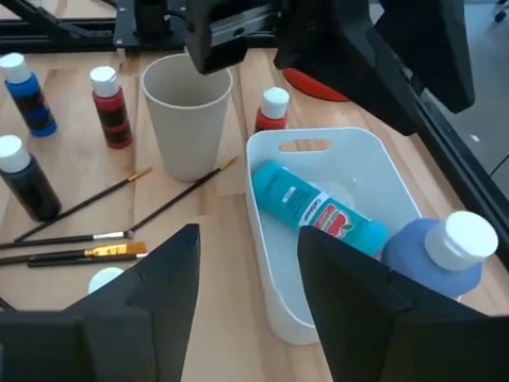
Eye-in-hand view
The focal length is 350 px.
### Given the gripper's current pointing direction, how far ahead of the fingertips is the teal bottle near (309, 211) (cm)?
~20.5cm

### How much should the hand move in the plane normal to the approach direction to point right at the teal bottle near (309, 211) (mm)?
right: 71mm and down: 76mm

